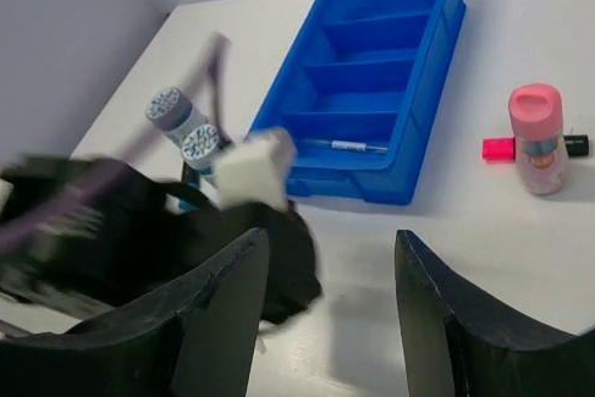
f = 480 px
Width of the pink cylinder please. A rough figure will do. Use a full sentence.
From the image, the width of the pink cylinder is estimated at 4 cm.

